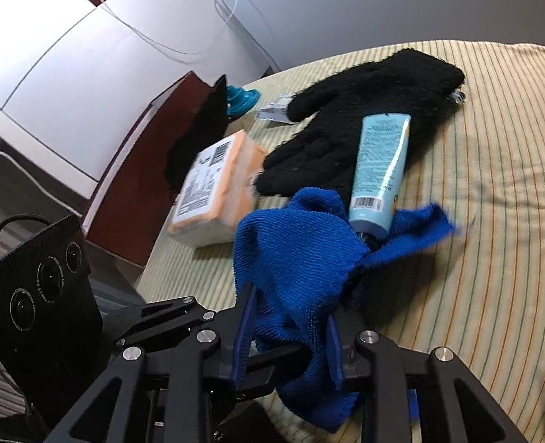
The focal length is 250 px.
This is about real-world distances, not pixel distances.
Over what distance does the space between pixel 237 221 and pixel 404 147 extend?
13.9 cm

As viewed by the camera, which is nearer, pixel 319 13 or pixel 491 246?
pixel 491 246

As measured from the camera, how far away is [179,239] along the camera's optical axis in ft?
0.784

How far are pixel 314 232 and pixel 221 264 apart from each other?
0.473 ft

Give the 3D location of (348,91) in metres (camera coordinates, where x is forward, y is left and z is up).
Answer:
(0.180, -0.061, 0.108)

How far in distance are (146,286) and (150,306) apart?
0.620 ft

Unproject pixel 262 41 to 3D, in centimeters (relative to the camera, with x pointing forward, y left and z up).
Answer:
(63.2, 3.8, 55.9)

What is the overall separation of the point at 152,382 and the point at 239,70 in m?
0.757

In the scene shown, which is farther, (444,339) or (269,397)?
(269,397)

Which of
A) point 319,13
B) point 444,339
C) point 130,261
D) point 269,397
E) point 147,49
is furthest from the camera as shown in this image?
point 319,13

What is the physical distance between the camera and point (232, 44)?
594mm

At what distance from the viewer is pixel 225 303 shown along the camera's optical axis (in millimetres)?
205

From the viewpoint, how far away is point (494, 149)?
0.399ft

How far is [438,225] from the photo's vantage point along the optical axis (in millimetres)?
112

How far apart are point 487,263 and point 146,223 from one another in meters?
0.362

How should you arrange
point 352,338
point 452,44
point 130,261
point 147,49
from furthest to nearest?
1. point 147,49
2. point 130,261
3. point 452,44
4. point 352,338

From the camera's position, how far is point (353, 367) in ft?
0.212

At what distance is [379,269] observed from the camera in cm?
14.1

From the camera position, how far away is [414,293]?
122 millimetres

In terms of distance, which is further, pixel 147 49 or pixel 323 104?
pixel 147 49

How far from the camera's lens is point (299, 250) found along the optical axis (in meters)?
0.106

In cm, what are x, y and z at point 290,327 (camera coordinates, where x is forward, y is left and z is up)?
(10.3, -0.7, -4.7)

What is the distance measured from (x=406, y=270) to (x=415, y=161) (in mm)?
83
